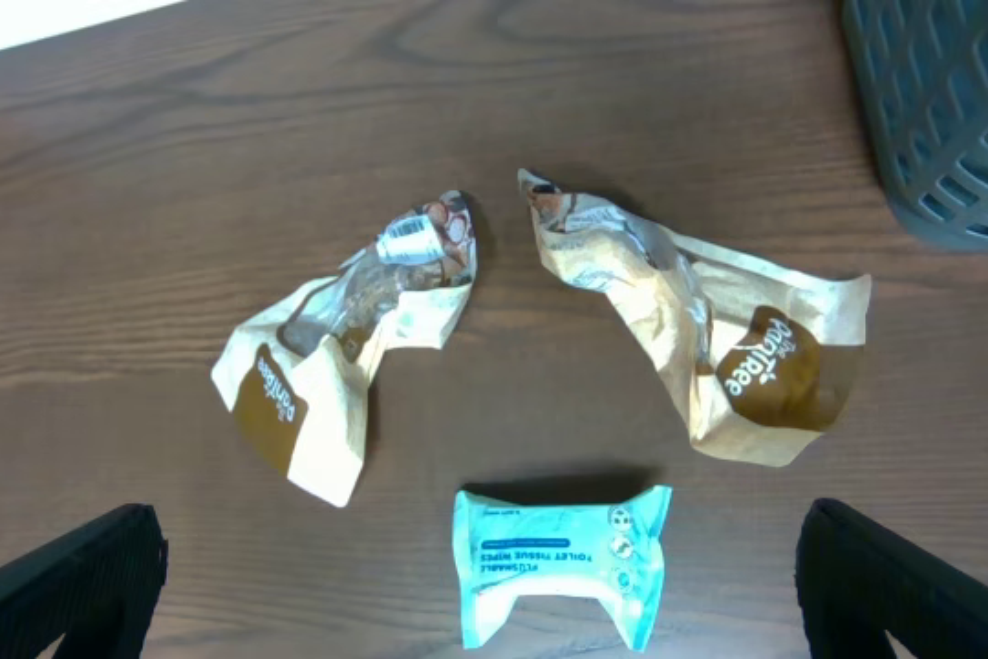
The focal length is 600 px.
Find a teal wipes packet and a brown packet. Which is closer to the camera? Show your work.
Teal wipes packet: pixel (535, 550), depth ≈ 31.9 cm
Brown packet: pixel (299, 363), depth ≈ 36.6 cm
Depths: 31.9 < 36.6
Answer: teal wipes packet
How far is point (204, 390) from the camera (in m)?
0.445
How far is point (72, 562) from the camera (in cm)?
7.6
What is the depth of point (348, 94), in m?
0.477
